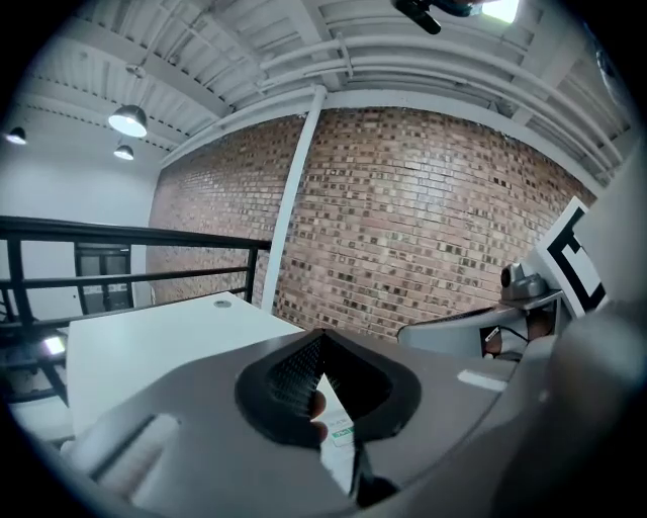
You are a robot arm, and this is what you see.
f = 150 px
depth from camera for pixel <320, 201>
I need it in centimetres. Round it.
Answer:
The depth is 116 cm.
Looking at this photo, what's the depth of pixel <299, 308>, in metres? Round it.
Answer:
Roughly 1.23 m from the viewpoint.
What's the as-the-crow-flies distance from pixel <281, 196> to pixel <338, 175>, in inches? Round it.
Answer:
My estimate is 21 in.
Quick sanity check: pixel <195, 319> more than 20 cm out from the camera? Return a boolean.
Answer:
True
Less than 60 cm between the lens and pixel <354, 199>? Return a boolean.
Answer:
False
